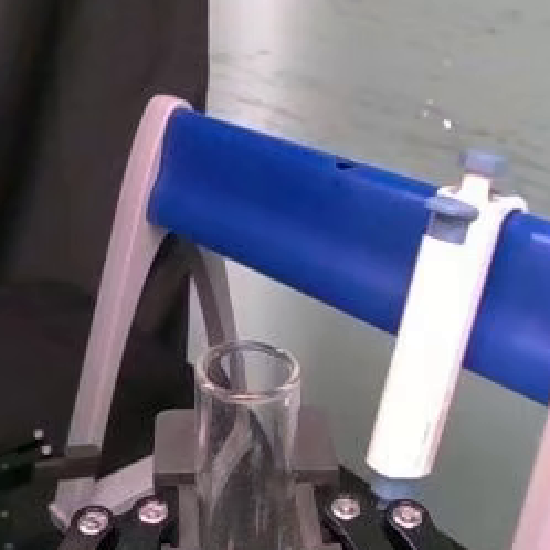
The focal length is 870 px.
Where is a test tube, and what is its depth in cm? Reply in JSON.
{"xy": [233, 365], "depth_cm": 14.3}
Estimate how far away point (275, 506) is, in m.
0.14
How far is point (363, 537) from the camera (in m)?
0.13
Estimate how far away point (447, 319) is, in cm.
34.4
